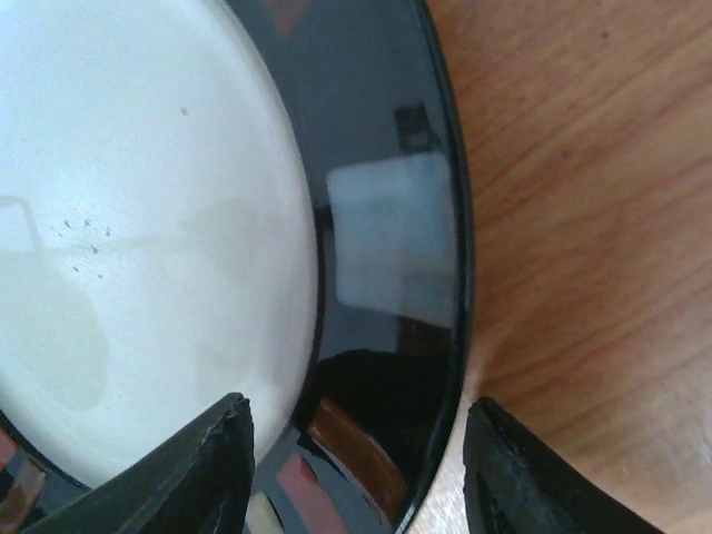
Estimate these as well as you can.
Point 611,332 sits 8.1 cm from the camera.
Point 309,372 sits 9.0 cm from the camera.
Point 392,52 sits 7.0 cm from the camera.
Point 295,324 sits 9.4 cm from the camera.
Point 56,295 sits 13.5 cm from the camera.
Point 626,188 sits 7.6 cm from the camera.
